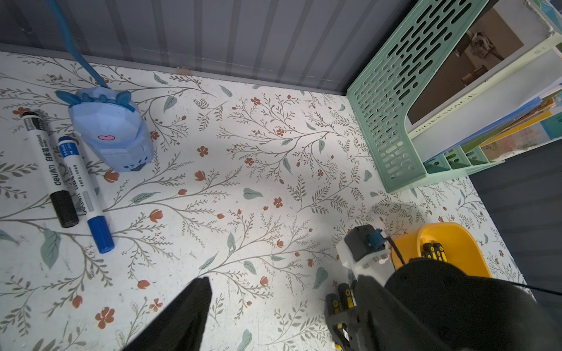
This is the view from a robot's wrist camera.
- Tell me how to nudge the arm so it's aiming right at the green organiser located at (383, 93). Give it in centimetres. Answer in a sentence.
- Move 20.7 cm to the right and 4.8 cm up.
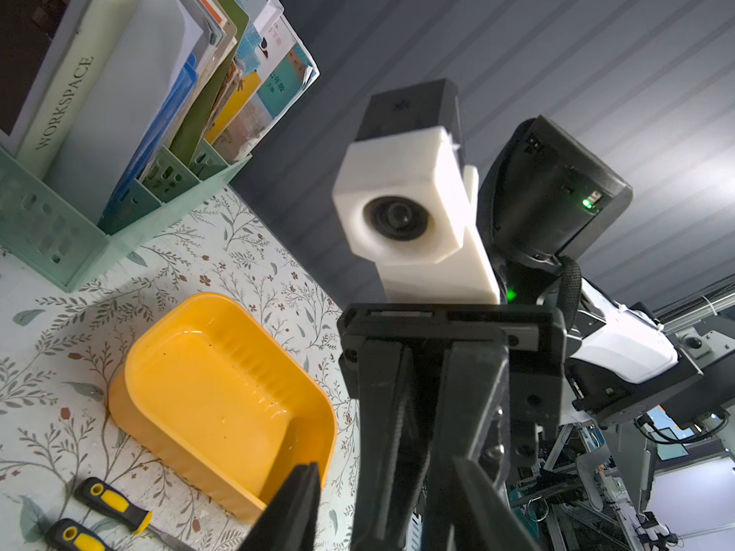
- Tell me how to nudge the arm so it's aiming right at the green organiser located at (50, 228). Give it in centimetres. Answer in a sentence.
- Move 28.1 cm to the left and 0.8 cm up.
